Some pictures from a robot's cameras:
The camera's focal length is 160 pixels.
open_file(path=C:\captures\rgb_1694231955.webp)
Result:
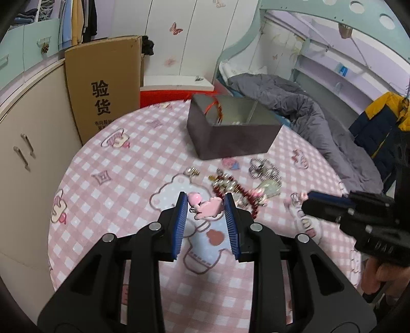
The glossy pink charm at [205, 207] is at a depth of 0.126 m.
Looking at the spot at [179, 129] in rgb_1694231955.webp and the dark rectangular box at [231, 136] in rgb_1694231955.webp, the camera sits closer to the dark rectangular box at [231, 136] in rgb_1694231955.webp.
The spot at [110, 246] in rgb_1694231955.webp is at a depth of 0.058 m.
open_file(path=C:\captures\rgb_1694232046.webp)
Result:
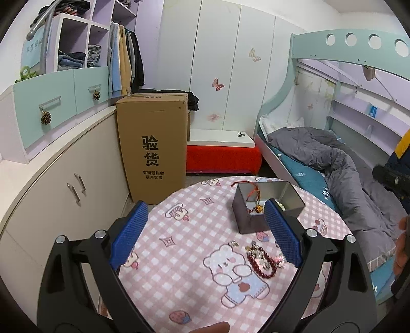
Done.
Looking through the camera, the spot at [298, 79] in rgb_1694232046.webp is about 1.440 m away.
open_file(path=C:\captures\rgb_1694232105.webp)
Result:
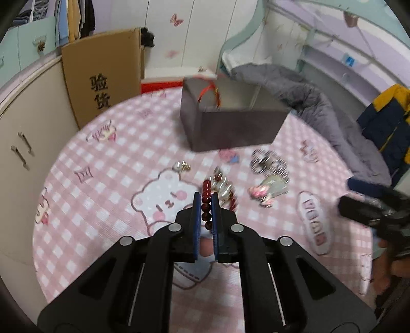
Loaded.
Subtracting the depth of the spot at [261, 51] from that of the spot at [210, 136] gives -1.215 m.
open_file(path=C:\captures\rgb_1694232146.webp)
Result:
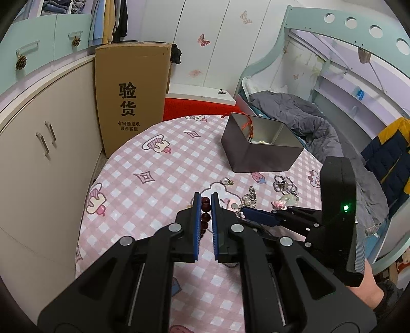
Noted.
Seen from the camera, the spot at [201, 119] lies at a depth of 0.376 m.
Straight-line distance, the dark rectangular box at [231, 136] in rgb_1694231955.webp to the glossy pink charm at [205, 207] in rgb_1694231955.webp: 0.126 m.
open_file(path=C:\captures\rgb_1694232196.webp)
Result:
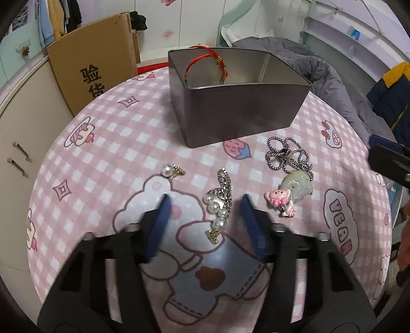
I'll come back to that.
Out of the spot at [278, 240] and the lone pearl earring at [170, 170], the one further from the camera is the lone pearl earring at [170, 170].
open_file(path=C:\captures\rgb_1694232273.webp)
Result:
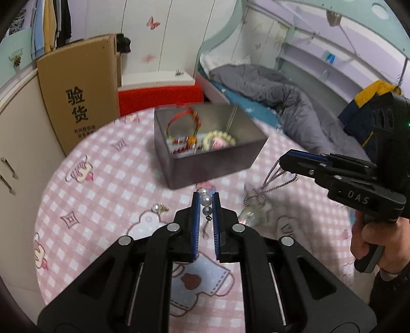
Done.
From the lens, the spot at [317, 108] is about 1.043 m away.
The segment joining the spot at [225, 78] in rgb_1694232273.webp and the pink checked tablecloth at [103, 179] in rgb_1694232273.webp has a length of 1.268 m.
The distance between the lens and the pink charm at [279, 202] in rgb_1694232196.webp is 0.120 m.
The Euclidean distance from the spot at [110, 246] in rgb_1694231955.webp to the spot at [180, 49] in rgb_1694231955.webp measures 1.614 m.
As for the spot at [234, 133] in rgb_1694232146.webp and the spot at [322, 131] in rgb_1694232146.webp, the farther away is the spot at [322, 131] in rgb_1694232146.webp.
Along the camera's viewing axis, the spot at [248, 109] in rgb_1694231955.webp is 0.317 m out.
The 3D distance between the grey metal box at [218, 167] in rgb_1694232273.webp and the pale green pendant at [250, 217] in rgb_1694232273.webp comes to 0.082 m.
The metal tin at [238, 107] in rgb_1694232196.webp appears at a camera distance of 0.129 m.
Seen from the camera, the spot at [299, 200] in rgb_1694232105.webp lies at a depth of 0.183 m.
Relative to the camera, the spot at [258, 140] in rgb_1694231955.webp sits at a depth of 0.253 m.
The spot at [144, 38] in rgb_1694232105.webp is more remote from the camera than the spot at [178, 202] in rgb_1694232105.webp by 0.695 m.
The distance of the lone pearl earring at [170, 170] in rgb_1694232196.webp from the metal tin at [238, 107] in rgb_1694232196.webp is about 0.079 m.
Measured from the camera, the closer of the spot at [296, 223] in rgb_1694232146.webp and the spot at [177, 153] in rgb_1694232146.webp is the spot at [296, 223] in rgb_1694232146.webp.
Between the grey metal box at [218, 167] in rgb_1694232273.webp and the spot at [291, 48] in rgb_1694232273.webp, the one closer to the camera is the grey metal box at [218, 167] in rgb_1694232273.webp.
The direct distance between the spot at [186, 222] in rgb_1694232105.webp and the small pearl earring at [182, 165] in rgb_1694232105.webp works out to 0.110 m.
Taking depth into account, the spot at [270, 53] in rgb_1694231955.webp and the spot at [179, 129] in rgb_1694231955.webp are 1.889 m apart.
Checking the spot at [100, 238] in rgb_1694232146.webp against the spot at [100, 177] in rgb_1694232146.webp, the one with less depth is the spot at [100, 238] in rgb_1694232146.webp.
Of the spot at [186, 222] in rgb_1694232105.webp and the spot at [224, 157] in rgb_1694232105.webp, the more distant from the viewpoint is the spot at [224, 157] in rgb_1694232105.webp.
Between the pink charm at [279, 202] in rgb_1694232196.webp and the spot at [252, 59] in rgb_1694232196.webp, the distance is 0.188 m.
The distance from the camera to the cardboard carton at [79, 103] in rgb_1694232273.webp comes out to 0.607 m.
